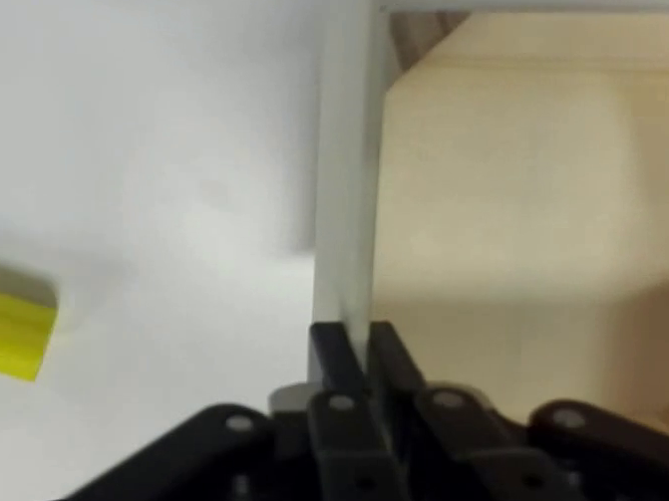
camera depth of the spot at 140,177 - 249 mm.
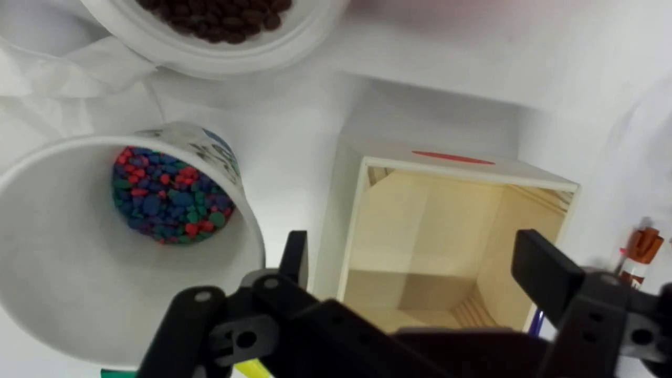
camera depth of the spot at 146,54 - 195 mm.
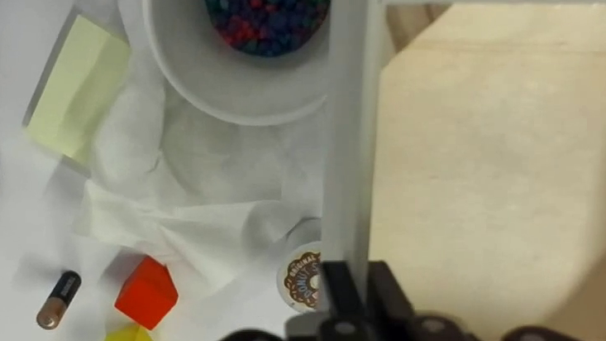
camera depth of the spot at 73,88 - 330 mm.
